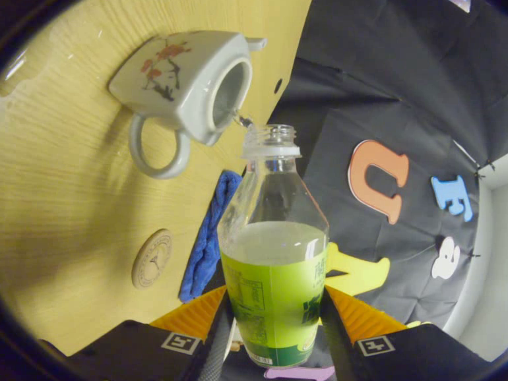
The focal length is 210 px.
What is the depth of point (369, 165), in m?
0.800
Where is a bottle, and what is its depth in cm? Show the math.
Position in the image: (272, 225)
Edges: (220, 246), (326, 246)
Apparent size = 326 − 220 = 106 px
Physical size ≈ 5.3 cm
Distance from the camera = focal length × physical size / apparent size = 210 × 5.3 / 106 = 10.5 cm
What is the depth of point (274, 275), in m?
0.089
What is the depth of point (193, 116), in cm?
8.9
